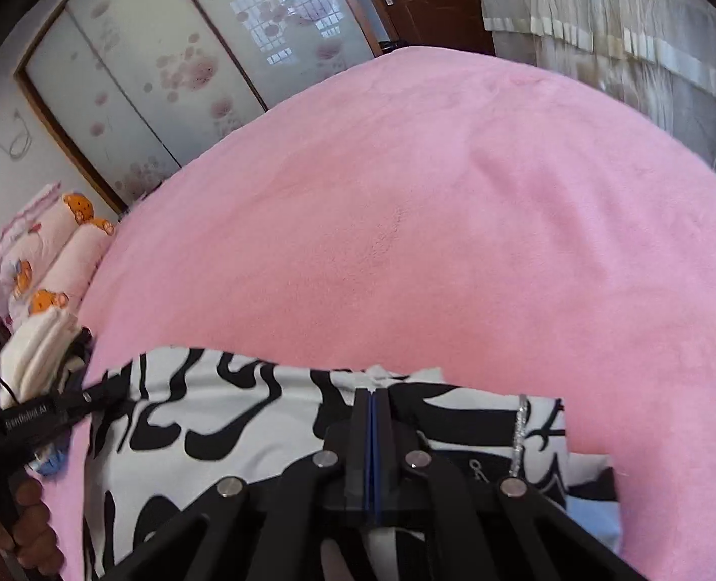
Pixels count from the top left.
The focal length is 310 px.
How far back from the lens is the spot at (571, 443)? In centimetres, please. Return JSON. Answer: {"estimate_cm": 9.2}
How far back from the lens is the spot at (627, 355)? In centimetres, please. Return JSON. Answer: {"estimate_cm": 10.1}
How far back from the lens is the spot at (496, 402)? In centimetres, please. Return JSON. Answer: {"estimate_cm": 10.9}
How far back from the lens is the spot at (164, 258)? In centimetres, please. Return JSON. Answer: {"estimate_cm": 46.7}
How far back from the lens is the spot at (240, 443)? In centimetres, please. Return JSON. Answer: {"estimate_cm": 13.7}
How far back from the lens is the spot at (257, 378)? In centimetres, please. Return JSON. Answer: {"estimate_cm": 16.1}
